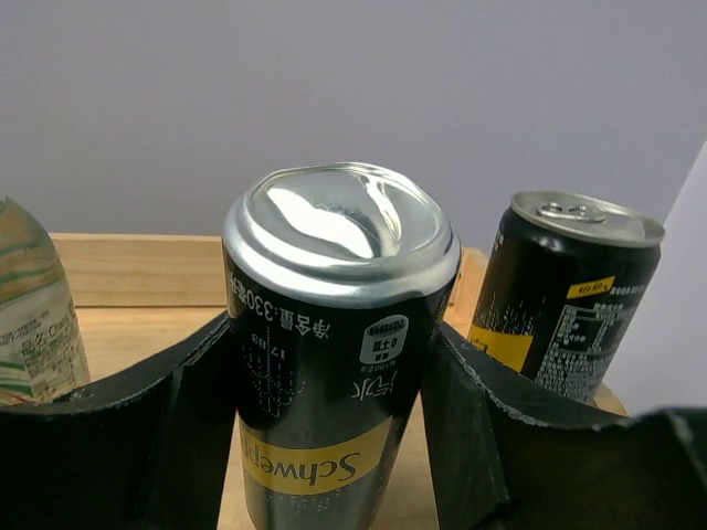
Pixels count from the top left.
1. need distance pixel column 211, row 466 to pixel column 697, row 149
In inches, please. Digits only.
26.4
2. Give me the depth of pixel column 334, row 246. In inches, please. Digits only.
3.9
3. Seen from the camera, which is farther off, pixel column 528, row 308 or pixel column 519, row 114?
pixel column 519, row 114
4. What depth would a depth sensor at the camera report for pixel column 318, row 191, in inches? Digits only.
4.6
5. Depth to pixel column 697, row 149, please. In inches, please. Digits only.
21.3
6. Need depth of pixel column 211, row 466 from the camera. In inches, please. Digits only.
4.2
7. Let me know the depth of pixel column 107, row 156. In inches, please. Digits only.
15.9
